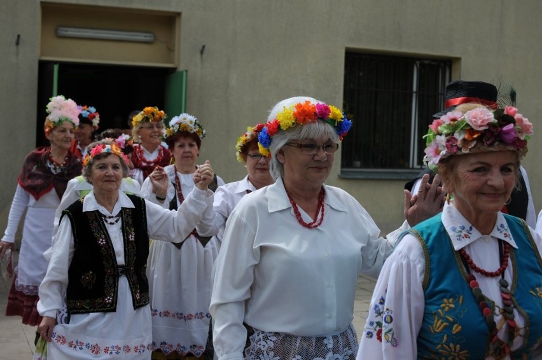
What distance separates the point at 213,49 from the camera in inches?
468

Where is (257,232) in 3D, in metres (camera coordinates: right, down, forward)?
(-0.06, 0.23, 3.37)

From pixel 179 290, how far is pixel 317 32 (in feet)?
24.4

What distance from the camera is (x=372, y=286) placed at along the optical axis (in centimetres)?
969

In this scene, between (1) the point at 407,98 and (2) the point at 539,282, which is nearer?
(2) the point at 539,282

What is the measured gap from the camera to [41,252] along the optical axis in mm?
7371

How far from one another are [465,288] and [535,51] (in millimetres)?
13063

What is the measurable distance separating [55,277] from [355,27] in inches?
363

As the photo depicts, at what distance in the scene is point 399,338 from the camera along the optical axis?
2.61 meters

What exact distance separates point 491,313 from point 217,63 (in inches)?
384

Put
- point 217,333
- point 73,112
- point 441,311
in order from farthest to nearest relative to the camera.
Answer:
point 73,112, point 217,333, point 441,311

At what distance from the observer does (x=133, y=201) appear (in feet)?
16.5

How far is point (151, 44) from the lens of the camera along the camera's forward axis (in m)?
11.8

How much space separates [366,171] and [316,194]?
9.91 metres

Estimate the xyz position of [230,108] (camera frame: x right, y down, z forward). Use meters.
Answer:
(-0.63, -1.11, 12.12)

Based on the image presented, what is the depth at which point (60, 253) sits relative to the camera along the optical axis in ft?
15.5

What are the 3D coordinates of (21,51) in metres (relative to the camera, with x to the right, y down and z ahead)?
(-3.46, -1.78, 10.82)

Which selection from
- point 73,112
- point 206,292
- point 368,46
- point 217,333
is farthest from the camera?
point 368,46

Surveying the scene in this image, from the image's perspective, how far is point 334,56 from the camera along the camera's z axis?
12.8 m

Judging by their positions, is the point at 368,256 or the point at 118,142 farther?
the point at 118,142

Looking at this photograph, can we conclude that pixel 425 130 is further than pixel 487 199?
Yes

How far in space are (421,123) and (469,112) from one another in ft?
37.6

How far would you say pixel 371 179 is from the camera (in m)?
13.3
